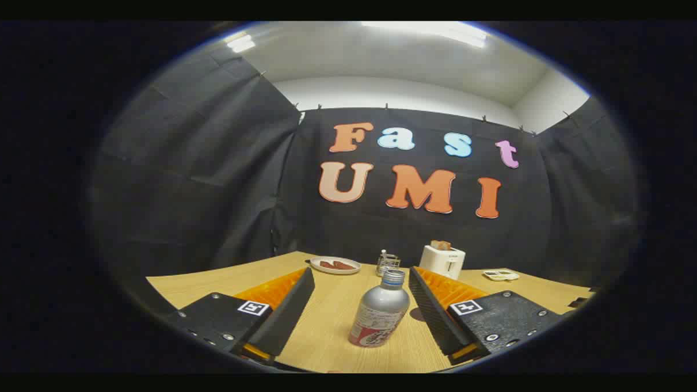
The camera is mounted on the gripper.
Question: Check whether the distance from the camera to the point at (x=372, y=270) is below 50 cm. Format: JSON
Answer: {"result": false}

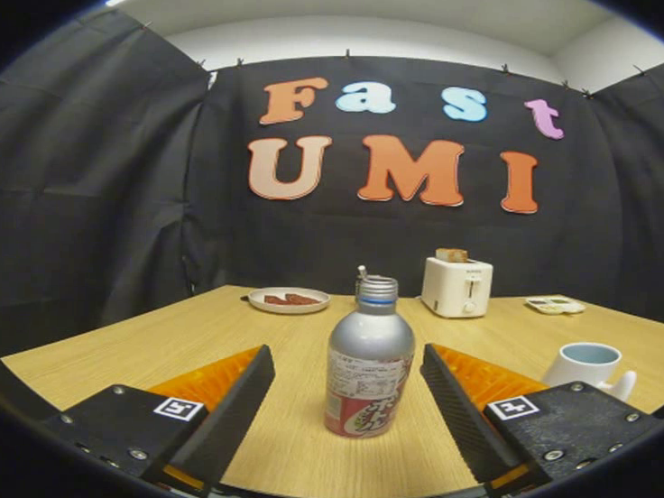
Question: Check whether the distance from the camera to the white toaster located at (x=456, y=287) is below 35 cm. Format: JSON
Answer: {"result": false}

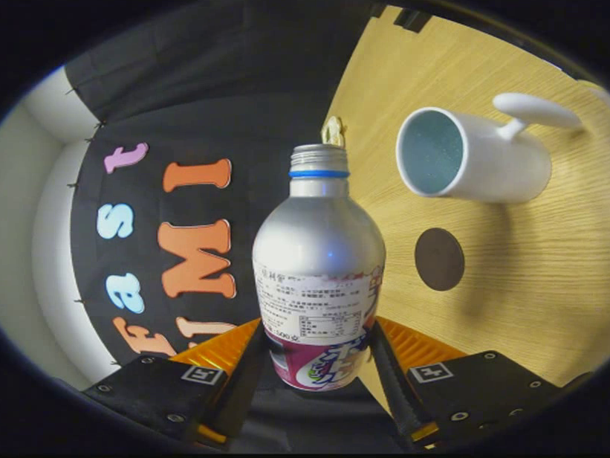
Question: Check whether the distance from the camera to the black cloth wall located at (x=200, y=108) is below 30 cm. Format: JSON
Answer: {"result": false}

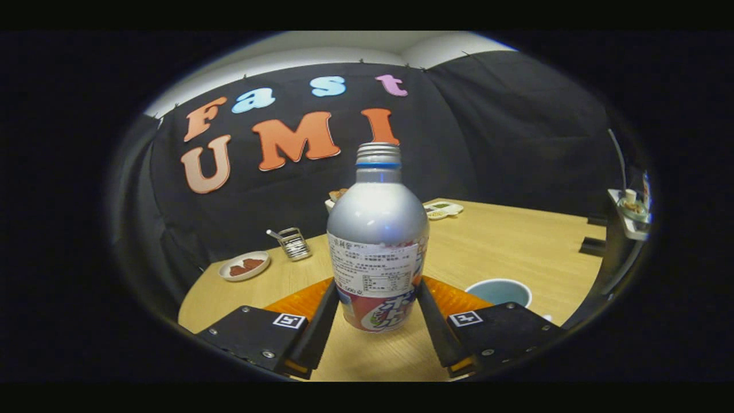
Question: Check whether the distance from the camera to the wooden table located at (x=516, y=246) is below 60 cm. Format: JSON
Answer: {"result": true}

